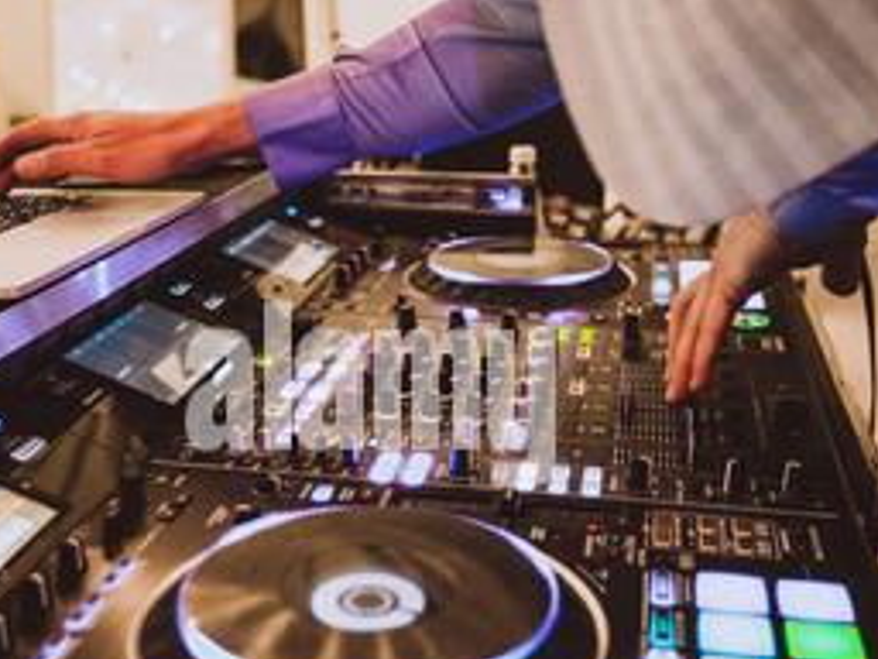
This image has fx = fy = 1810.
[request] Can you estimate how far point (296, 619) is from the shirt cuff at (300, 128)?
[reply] I'd say 0.60 meters.
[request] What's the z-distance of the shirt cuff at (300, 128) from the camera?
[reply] The depth is 1.36 meters.
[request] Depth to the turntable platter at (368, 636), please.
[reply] The turntable platter at (368, 636) sits about 0.85 meters away.
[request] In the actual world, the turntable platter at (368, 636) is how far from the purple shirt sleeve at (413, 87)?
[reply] Just about 0.63 meters.
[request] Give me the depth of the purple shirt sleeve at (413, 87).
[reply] It's about 1.36 meters away.
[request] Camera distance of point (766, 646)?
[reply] It's roughly 0.87 meters from the lens.
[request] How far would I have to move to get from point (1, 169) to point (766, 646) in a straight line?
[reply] Roughly 0.71 meters.
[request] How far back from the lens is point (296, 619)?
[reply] 0.86 meters from the camera.
